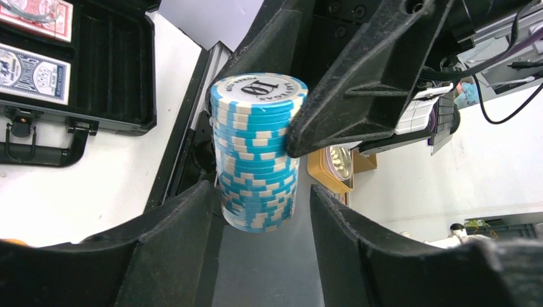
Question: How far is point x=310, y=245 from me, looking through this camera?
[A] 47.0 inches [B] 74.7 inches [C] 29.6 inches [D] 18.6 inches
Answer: [C] 29.6 inches

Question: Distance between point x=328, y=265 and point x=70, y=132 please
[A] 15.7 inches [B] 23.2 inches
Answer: [A] 15.7 inches

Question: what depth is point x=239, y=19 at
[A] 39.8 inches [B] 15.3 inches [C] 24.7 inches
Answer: [C] 24.7 inches

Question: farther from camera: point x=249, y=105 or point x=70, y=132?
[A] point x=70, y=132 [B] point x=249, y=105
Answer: [A] point x=70, y=132

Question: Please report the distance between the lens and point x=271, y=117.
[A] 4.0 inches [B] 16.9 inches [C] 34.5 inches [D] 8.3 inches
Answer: [A] 4.0 inches

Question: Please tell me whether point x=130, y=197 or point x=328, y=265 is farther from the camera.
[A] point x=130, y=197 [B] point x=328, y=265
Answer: [A] point x=130, y=197

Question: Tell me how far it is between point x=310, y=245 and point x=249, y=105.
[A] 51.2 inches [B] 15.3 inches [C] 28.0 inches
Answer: [C] 28.0 inches

